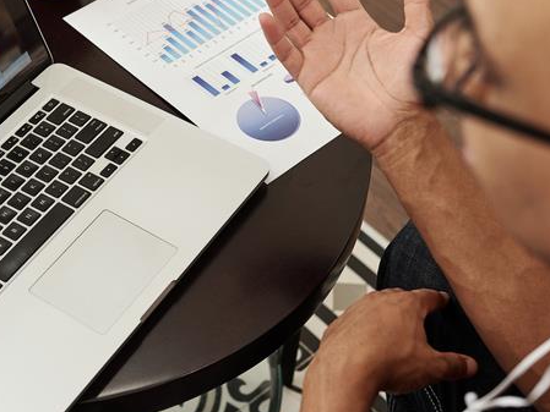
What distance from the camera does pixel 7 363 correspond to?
3.25 feet

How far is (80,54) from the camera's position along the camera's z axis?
1317 mm

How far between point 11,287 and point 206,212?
24 centimetres

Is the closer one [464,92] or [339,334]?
[464,92]

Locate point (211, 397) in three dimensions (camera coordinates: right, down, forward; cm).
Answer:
(-11, 33, 169)

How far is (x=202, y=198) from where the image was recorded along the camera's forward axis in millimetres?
1146

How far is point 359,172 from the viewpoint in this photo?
1.23 metres

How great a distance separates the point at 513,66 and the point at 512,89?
15 mm

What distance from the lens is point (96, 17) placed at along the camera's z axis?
4.48 ft

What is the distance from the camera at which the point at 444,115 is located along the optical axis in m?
2.14

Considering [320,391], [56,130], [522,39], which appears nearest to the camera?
[522,39]

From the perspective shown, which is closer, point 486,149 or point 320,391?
point 486,149

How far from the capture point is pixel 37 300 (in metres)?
1.04

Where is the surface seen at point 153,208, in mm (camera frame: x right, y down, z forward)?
(-142, 3, 1132)

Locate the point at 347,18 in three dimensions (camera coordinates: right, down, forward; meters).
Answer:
(0.09, -0.23, 1.22)

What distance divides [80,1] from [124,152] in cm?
33

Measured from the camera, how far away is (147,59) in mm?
1321

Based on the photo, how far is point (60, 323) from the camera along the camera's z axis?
1.03m

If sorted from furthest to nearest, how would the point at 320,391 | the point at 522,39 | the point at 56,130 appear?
the point at 56,130, the point at 320,391, the point at 522,39

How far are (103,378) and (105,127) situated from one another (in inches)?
13.1

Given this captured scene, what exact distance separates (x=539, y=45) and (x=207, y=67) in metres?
0.78

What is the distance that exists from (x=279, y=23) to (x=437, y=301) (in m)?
0.39

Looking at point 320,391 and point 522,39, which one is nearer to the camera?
point 522,39
